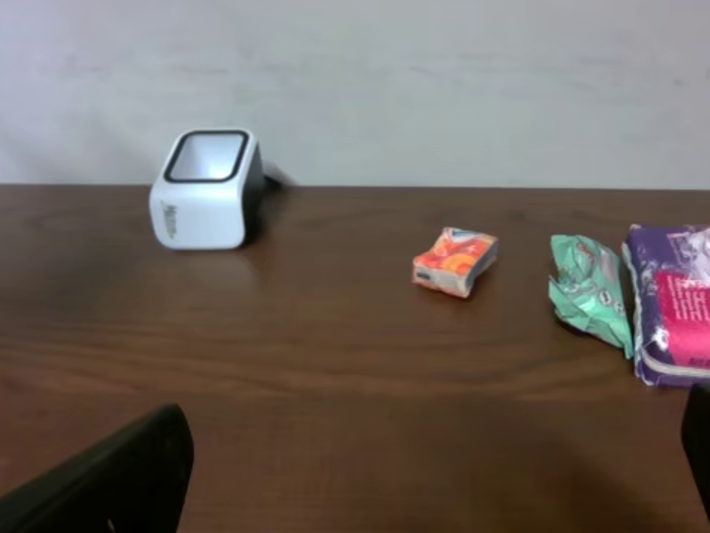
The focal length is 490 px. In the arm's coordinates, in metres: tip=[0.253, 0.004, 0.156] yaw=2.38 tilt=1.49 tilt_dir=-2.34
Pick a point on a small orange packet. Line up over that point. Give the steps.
Small orange packet: at (458, 262)
Going straight down, the gripper lands: below the image
Gap right in the image ≈ 0.027 m
Gap up in the image ≈ 0.287 m
Image right, in the arm's axes = (cos(yaw), sin(yaw)) = (cos(2.38), sin(2.38)) = (-0.724, 0.690)
Image up, in the arm's axes = (-sin(yaw), cos(yaw)) = (-0.690, -0.724)
Move = gap right × image right + gap up × image up = 0.027 × (-0.724, 0.690) + 0.287 × (-0.690, -0.724) = (-0.218, -0.189) m
Goal = tip + move = (0.253, 0.004) + (-0.218, -0.189) = (0.035, -0.185) m
Length of the move = √((-0.218)² + (-0.189)²) = 0.289 m
Lined up before the move (within 0.02 m)? 0.289 ≥ 0.02, so no
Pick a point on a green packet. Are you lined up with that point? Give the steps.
Green packet: at (590, 289)
Going straight down, the gripper lands: below the image
Gap right in the image ≈ 0.122 m
Gap up in the image ≈ 0.238 m
Image right, in the arm's axes = (cos(yaw), sin(yaw)) = (cos(2.38), sin(2.38)) = (-0.724, 0.690)
Image up, in the arm's axes = (-sin(yaw), cos(yaw)) = (-0.690, -0.724)
Move = gap right × image right + gap up × image up = 0.122 × (-0.724, 0.690) + 0.238 × (-0.690, -0.724) = (-0.253, -0.088) m
Goal = tip + move = (0.253, 0.004) + (-0.253, -0.088) = (0.000, -0.084) m
Length of the move = √((-0.253)² + (-0.088)²) = 0.268 m
Lined up (within 0.02 m)? 0.268 ≥ 0.02, so no
